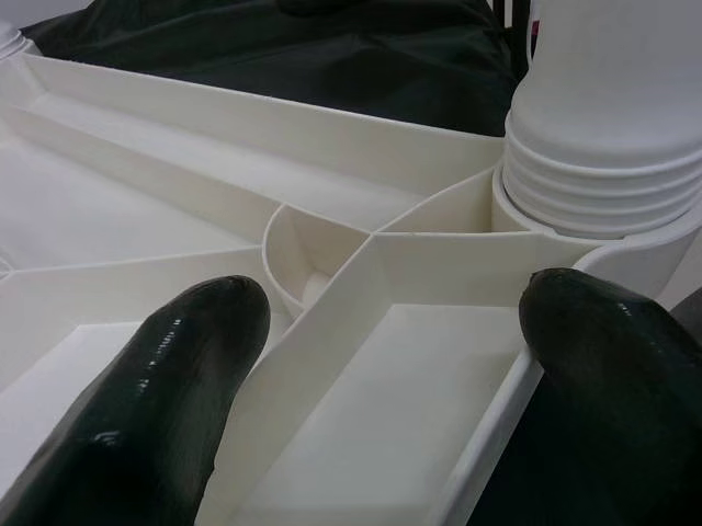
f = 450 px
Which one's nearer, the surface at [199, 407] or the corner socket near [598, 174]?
the surface at [199, 407]

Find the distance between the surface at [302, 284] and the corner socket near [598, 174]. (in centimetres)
~9.5 centimeters

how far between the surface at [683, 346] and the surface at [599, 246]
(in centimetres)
~4.4 centimeters

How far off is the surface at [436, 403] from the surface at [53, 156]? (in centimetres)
~28.7 centimeters

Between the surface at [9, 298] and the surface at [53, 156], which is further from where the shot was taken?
the surface at [53, 156]

